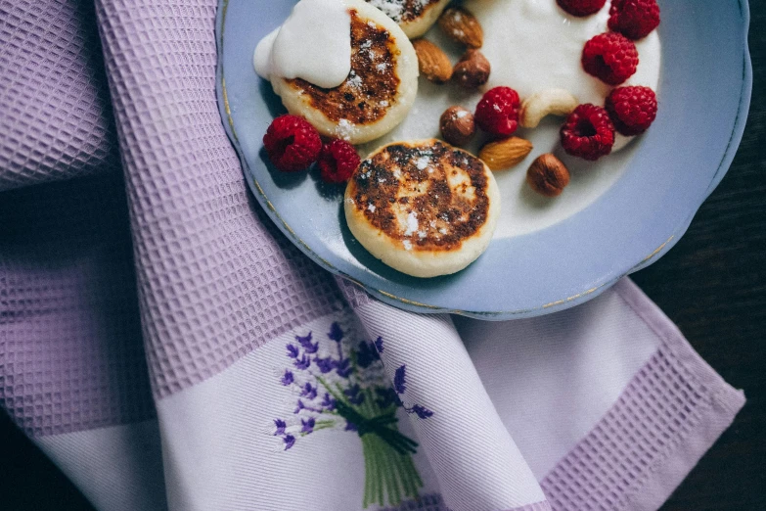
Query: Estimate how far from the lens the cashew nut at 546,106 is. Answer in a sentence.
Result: The depth is 0.316 m.
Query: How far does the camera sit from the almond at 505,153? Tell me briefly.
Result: Somewhere near 0.318 m.
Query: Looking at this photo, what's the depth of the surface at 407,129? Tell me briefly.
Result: Close to 0.327 m.
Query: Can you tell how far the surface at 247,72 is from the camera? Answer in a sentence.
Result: That's 0.302 m.
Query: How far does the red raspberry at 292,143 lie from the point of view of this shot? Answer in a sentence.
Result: The depth is 0.294 m.
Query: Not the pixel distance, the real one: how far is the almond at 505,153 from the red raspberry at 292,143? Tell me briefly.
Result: Around 0.091 m.
